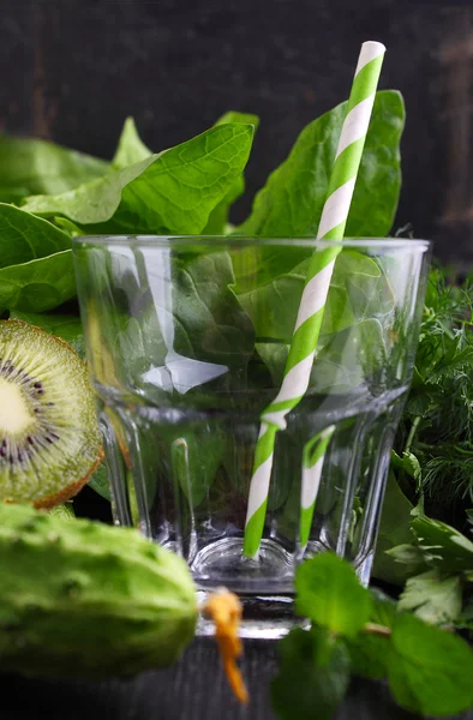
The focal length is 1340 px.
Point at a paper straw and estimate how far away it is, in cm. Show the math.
Position in the image: (315, 287)
Opposite edges: (246, 553), (376, 42)
Apparent span = sqrt((376 - 246)^2 + (553 - 42)^2) = 527 px
Real span ≈ 13.4 cm
Distance from the camera = focal length * real span / apparent span = 1340 * 13.4 / 527 = 34.1 cm
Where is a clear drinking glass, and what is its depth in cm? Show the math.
Position in the image: (222, 384)
Opposite edges: (215, 240), (283, 629)
Apparent span = sqrt((283 - 215)^2 + (629 - 240)^2) = 395 px
Real span ≈ 10.0 cm
Distance from the camera = focal length * real span / apparent span = 1340 * 10.0 / 395 = 33.9 cm
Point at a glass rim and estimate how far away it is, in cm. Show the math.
Position in the image: (256, 241)
Opposite edges: (72, 238), (429, 241)
Apparent span = sqrt((429 - 72)^2 + (241 - 238)^2) = 357 px
Real span ≈ 8.7 cm
Distance from the camera = focal length * real span / apparent span = 1340 * 8.7 / 357 = 32.7 cm
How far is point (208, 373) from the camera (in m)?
0.335
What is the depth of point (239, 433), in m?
0.341
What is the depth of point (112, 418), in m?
0.356
